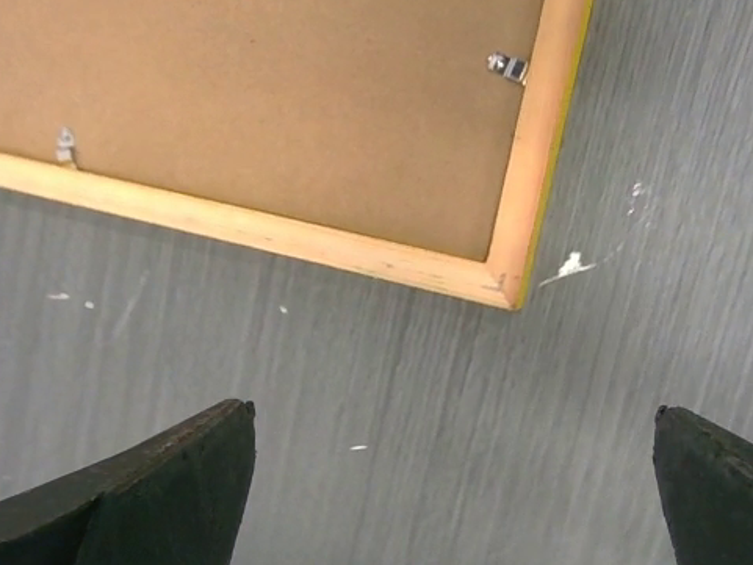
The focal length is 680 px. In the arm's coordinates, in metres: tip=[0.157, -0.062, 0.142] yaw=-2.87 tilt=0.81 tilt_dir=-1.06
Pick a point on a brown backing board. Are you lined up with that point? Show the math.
Brown backing board: pixel (268, 83)
Where the gripper would land if lowered vertically: (536, 352)
Gap right in the picture ≈ -0.110 m
Gap up in the picture ≈ 0.112 m
Picture right, in the arm's axes = (cos(yaw), sin(yaw)) = (cos(-2.87), sin(-2.87)) = (-0.963, -0.268)
Picture up, in the arm's axes = (-sin(yaw), cos(yaw)) = (0.268, -0.963)
Move = gap right × picture right + gap up × picture up = -0.110 × (-0.963, -0.268) + 0.112 × (0.268, -0.963) = (0.136, -0.078) m
New position = tip + move = (0.157, -0.062) + (0.136, -0.078) = (0.293, -0.140) m
Length of the move = √(0.136² + (-0.078)²) = 0.157 m
Lined up (within 0.02 m)? 0.157 ≥ 0.02, so no
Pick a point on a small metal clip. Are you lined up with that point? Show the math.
Small metal clip: pixel (508, 66)
Where the gripper would land if lowered vertically: (536, 352)
Gap right in the picture ≈ -0.009 m
Gap up in the picture ≈ 0.110 m
Picture right, in the arm's axes = (cos(yaw), sin(yaw)) = (cos(-2.87), sin(-2.87)) = (-0.963, -0.268)
Picture up, in the arm's axes = (-sin(yaw), cos(yaw)) = (0.268, -0.963)
Move = gap right × picture right + gap up × picture up = -0.009 × (-0.963, -0.268) + 0.110 × (0.268, -0.963) = (0.038, -0.104) m
New position = tip + move = (0.157, -0.062) + (0.038, -0.104) = (0.195, -0.166) m
Length of the move = √(0.038² + (-0.104)²) = 0.111 m
Lined up (within 0.02 m)? 0.111 ≥ 0.02, so no
